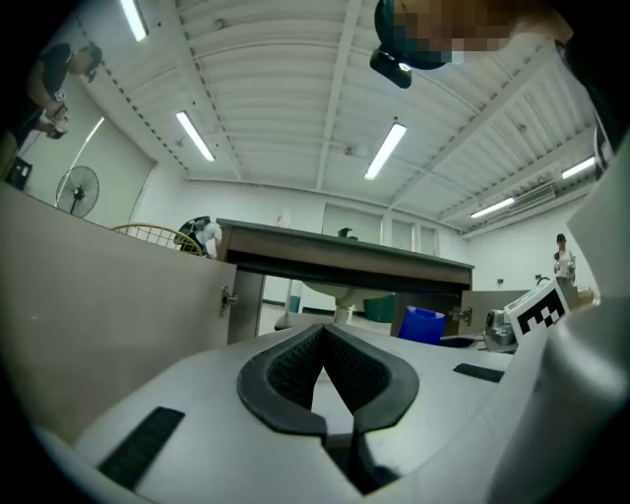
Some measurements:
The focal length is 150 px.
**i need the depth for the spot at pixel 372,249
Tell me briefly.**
Somewhere near 0.31 m.

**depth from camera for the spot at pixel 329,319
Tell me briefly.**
Maybe 0.86 m.

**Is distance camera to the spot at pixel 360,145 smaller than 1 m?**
Nope.

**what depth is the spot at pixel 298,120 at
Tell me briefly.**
1.78 m.

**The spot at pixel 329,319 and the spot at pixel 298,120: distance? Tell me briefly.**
2.56 m or so.

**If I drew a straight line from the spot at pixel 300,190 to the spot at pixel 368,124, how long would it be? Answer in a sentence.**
I get 2.13 m.

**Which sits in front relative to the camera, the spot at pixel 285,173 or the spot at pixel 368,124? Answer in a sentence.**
Pretty sure it's the spot at pixel 368,124.

